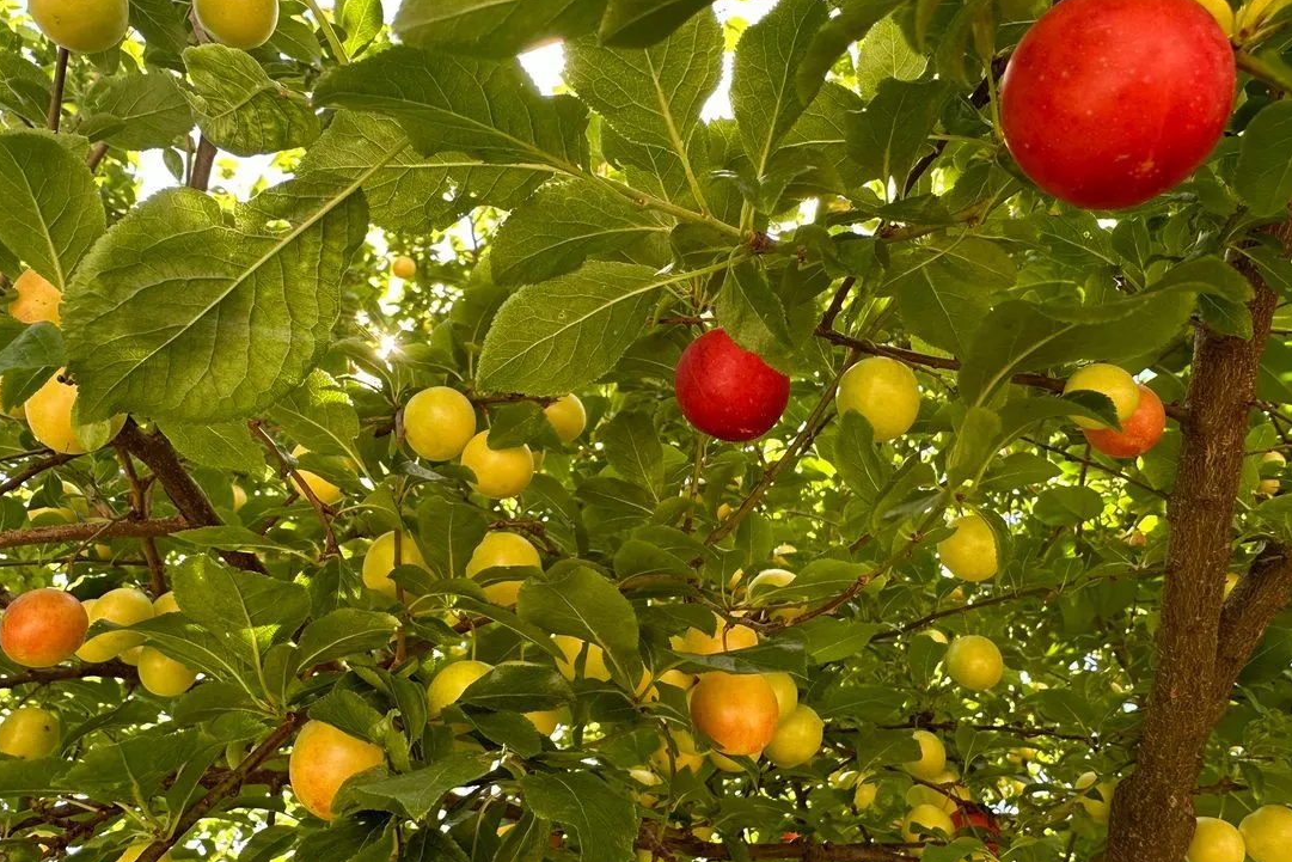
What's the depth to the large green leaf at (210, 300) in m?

0.222

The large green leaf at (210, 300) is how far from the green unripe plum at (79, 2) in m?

0.136

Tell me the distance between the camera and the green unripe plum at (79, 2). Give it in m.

0.310

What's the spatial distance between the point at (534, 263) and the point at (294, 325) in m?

0.046

